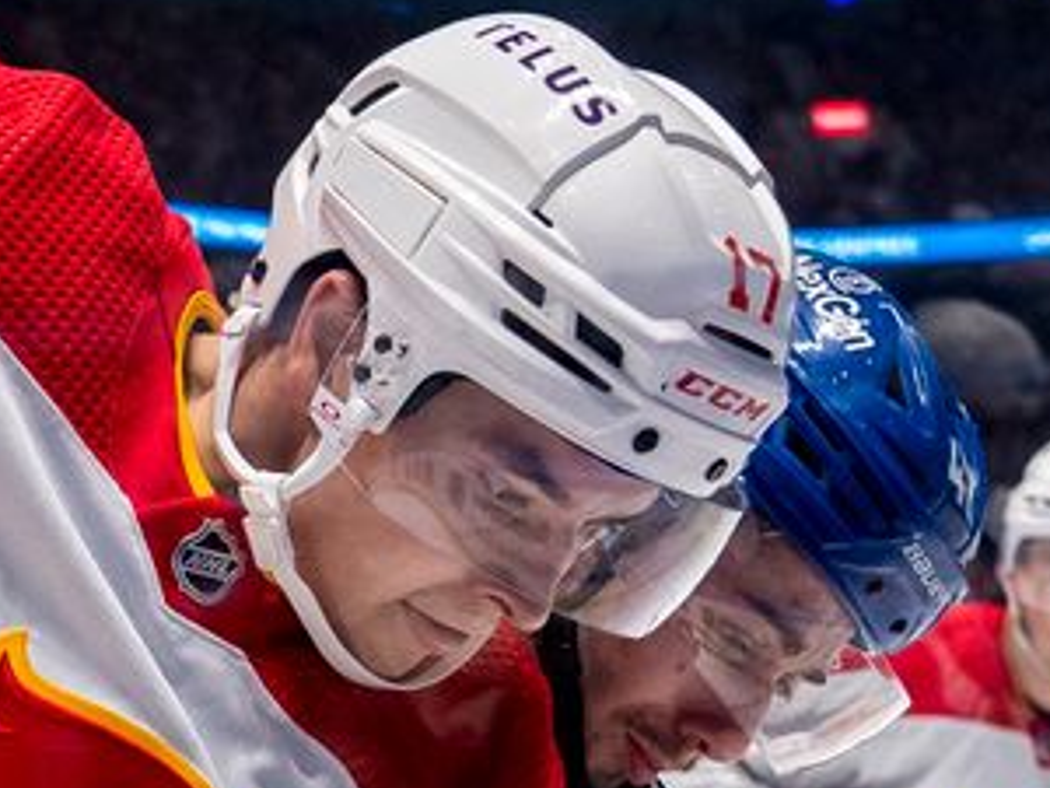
Point (5,358) has a depth from the camera of 1.97 metres.
In this image, the depth of the white hockey helmet at (540,274) is roughly 1.87 metres.
The 3D distance between point (5,358) and the white hockey helmet at (540,274) comes to 0.27 metres.
The blue hockey helmet at (873,457) lies at roughly 2.39 metres from the camera.
Of point (509,201) and point (239,99), nearest the camera position is point (509,201).
The distance between the camera and point (596,362) comes out to 1.87 metres.
